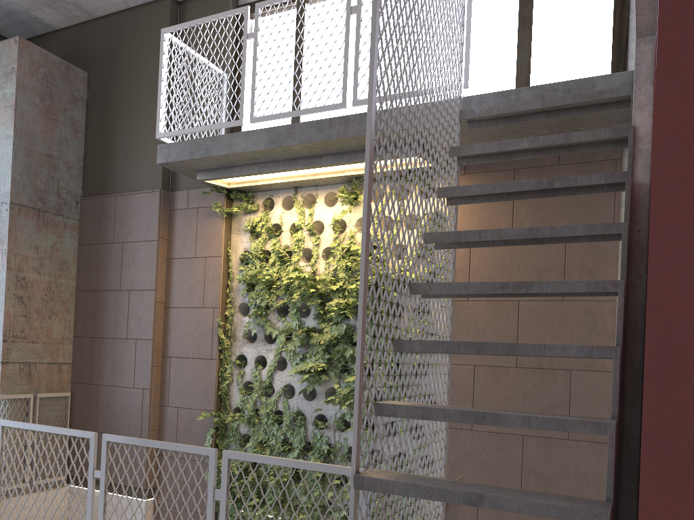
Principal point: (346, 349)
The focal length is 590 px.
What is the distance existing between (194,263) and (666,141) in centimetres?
513

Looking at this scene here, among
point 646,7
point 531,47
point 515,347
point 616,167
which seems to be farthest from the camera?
point 531,47

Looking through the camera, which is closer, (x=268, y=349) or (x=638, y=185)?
(x=638, y=185)

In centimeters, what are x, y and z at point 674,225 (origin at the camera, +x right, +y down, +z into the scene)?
(73, -27, 132)

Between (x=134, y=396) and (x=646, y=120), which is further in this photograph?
(x=134, y=396)

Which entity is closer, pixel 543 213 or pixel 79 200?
pixel 543 213

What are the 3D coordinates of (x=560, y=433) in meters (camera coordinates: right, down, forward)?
(1.55, 0.61, 4.30)

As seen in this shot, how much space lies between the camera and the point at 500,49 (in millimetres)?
4793

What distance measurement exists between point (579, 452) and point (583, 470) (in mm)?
126

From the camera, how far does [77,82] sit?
6438mm

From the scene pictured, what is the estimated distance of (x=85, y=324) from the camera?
6422 millimetres

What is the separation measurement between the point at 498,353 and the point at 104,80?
583cm

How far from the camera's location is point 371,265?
2.61m

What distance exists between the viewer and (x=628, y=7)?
4.35m

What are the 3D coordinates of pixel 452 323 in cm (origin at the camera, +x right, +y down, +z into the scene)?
(66, -16, 370)

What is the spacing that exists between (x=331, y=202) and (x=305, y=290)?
94 cm

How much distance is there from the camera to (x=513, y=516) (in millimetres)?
4430

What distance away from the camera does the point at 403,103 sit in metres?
5.15

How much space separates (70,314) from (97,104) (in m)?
2.30

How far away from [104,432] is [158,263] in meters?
1.88

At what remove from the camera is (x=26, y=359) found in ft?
19.7

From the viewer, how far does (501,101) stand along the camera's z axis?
376 cm

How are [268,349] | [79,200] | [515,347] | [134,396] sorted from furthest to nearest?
[79,200] > [134,396] > [268,349] > [515,347]
